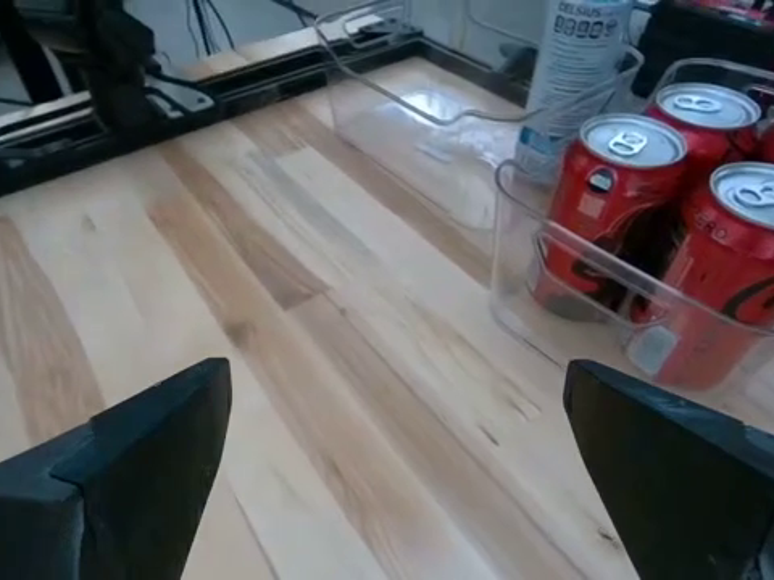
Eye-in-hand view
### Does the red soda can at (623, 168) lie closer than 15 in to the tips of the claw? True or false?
True.

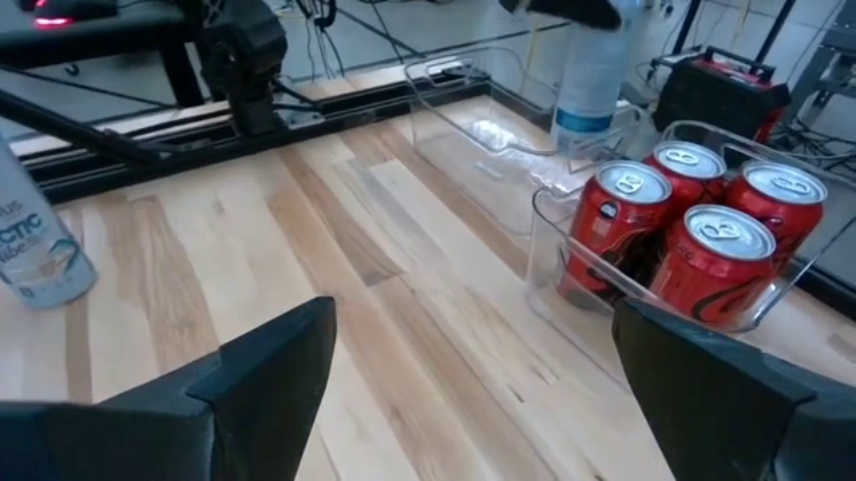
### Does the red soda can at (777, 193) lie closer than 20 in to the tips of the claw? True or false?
True.

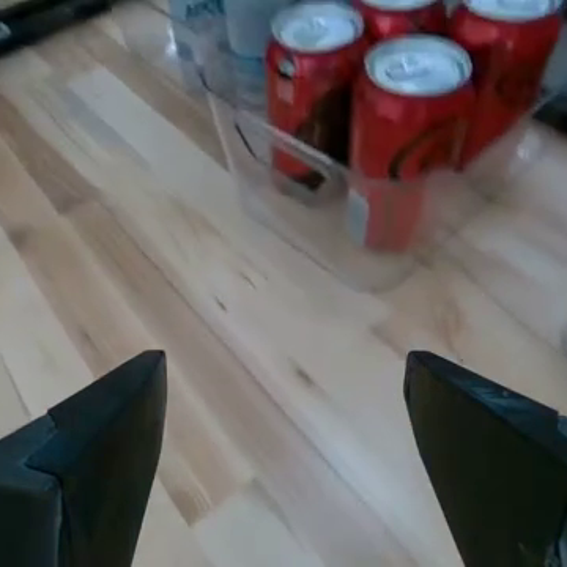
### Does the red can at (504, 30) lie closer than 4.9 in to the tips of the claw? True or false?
False.

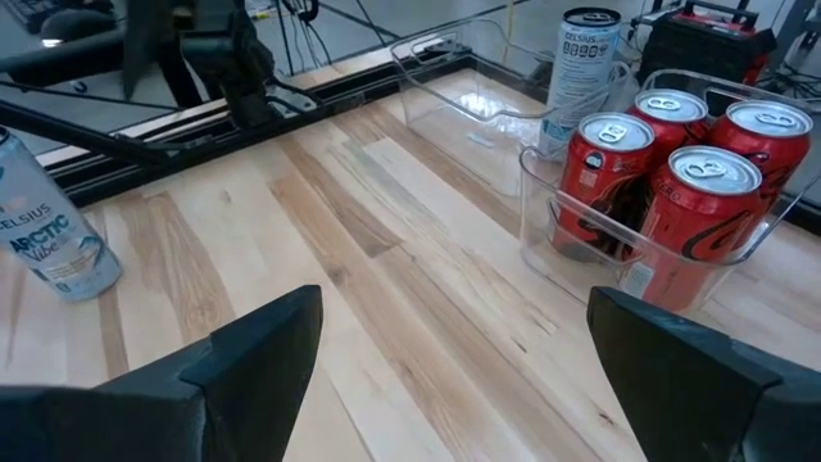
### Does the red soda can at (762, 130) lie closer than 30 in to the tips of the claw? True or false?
True.

